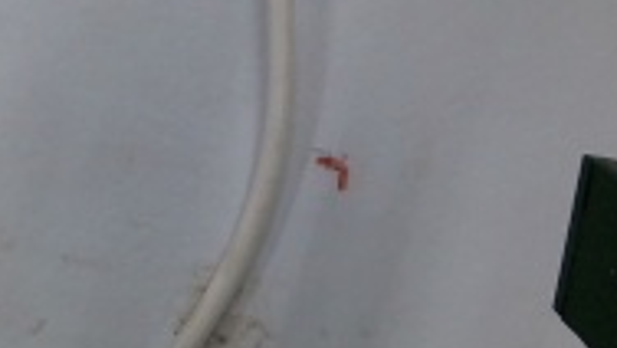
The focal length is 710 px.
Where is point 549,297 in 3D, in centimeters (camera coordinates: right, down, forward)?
(6.2, 3.2, 19.6)

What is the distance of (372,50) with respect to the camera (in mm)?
201

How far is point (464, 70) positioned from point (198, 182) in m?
0.078

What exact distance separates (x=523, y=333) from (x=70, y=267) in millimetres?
124

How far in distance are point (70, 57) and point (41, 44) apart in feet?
0.033

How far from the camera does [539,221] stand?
0.650 ft

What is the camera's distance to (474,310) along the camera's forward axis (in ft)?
0.642

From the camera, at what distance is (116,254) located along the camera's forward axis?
0.641 feet

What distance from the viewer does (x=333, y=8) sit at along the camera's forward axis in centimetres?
20.2

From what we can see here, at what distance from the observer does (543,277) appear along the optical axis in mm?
197

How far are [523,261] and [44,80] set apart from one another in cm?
14.2

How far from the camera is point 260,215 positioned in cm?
19.2

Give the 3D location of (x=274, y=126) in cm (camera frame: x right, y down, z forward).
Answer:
(-1.0, -1.3, 19.3)

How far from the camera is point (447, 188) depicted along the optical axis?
7.81 inches
